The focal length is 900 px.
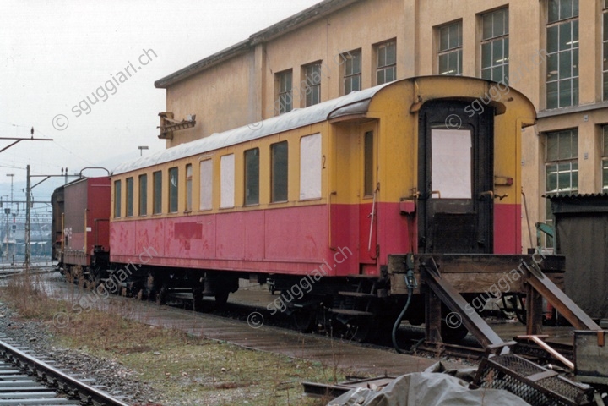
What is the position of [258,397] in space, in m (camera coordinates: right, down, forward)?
(-0.45, 1.93, 8.97)

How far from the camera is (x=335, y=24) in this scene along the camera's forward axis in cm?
2725

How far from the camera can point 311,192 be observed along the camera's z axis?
13.3m

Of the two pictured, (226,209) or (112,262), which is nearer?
(226,209)

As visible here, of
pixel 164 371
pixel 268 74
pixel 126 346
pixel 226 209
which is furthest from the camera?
pixel 268 74

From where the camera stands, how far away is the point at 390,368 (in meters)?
10.3

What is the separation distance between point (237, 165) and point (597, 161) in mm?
8044

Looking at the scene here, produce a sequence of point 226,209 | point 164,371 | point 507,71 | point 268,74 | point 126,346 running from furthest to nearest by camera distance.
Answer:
1. point 268,74
2. point 507,71
3. point 226,209
4. point 126,346
5. point 164,371

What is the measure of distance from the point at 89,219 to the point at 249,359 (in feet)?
51.7

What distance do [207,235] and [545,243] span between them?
25.4 feet

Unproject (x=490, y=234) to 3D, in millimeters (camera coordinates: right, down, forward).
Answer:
(2681, 456, 12977)

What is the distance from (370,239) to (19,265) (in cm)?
5557

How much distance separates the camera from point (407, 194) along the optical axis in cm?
1238

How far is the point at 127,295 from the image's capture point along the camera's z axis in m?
23.9

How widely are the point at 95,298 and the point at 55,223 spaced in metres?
16.1

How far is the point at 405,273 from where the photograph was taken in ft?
38.9

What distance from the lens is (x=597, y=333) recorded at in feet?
21.7

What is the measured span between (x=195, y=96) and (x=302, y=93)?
857 centimetres

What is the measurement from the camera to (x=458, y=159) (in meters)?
12.8

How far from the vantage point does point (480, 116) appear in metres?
13.0

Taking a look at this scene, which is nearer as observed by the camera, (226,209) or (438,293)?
(438,293)

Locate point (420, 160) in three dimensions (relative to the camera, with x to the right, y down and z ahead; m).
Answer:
(1.62, -0.59, 12.50)

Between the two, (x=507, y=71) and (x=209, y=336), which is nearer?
(x=209, y=336)
